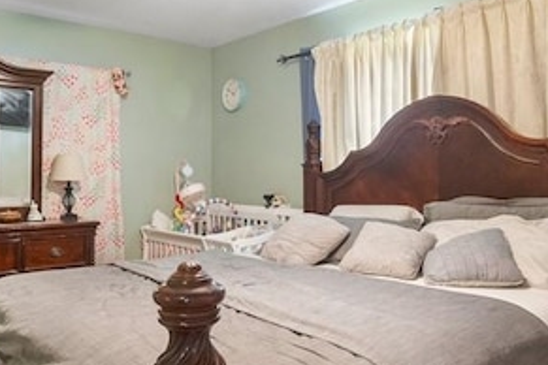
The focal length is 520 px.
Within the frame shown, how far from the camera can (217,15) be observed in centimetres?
398

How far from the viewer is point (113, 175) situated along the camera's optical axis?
169 inches

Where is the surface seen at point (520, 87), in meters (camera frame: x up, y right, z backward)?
(0.49, 1.27, -2.65)

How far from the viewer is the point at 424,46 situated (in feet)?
10.2

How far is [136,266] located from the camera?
2.43 meters

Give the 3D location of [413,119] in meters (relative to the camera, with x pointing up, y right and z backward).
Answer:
(0.38, 0.83, -3.05)

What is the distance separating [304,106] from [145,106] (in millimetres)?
1486

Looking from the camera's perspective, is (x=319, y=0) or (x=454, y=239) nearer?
(x=454, y=239)

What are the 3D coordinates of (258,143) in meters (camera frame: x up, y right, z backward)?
(0.33, -0.13, -4.43)

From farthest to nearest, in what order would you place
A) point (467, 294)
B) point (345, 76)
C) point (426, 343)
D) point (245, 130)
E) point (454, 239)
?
point (245, 130), point (345, 76), point (454, 239), point (467, 294), point (426, 343)

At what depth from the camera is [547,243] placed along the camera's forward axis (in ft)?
6.95

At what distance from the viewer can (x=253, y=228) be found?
3846 mm

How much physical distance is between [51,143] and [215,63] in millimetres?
1716

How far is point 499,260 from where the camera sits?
2.10m

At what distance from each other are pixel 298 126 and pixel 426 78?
4.00 feet

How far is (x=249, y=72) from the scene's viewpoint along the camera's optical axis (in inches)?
178

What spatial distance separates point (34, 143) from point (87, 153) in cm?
43

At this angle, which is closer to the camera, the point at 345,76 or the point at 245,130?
the point at 345,76

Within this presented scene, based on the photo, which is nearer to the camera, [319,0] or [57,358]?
[57,358]

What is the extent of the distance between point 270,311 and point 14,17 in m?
3.34

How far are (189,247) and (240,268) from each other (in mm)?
1463

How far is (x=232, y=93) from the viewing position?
467 centimetres

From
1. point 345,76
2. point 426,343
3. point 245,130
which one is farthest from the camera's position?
point 245,130
